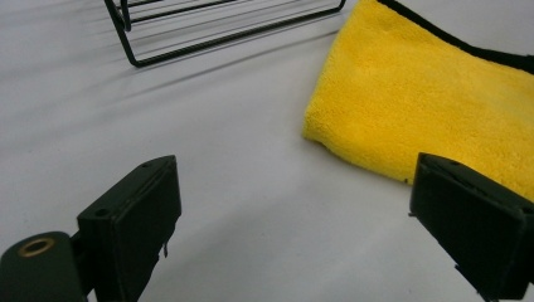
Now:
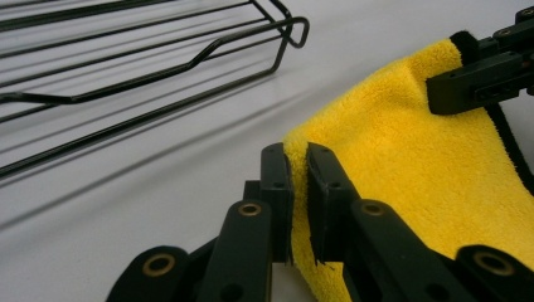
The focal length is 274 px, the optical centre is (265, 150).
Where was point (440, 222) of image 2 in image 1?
[477, 89]
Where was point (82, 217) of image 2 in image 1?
[229, 76]
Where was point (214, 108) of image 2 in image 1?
[301, 29]
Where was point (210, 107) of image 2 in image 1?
[298, 28]
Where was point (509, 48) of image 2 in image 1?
moved
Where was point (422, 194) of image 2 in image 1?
[462, 71]
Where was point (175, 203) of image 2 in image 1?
[285, 74]
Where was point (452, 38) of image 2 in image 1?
moved
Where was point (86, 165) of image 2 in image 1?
[225, 53]
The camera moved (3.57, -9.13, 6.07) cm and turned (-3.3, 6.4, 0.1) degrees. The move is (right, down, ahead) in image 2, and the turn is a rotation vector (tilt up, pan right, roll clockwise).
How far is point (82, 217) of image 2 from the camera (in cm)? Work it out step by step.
Same point in image 1: (229, 76)
Lens distortion: small
Without the rotation = (229, 76) rotated by (3.3, -6.4, -0.1) degrees = (196, 57)
Parallax in y = 57 - 217 = -160 px
Pixels from centre = 57 - 150 = -93 px
Depth = (focal length * move down - pixels from centre * move ahead) / parallax = (274 * (-9.13) - (-93) * 6.07) / (-160) = (-2501.62 - (-564.51)) / (-160) = -1937.11 / (-160) = 12.1 cm
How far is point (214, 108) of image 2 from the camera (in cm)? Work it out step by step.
Same point in image 1: (301, 29)
Lens distortion: small
Without the rotation = (301, 29) rotated by (3.3, -6.4, -0.1) degrees = (271, 11)
Parallax in y = 11 - 108 = -97 px
Pixels from centre = 11 - 150 = -139 px
Depth = (focal length * move down - pixels from centre * move ahead) / parallax = (274 * (-9.13) - (-139) * 6.07) / (-97) = (-2501.62 - (-843.73)) / (-97) = -1657.89 / (-97) = 17.1 cm
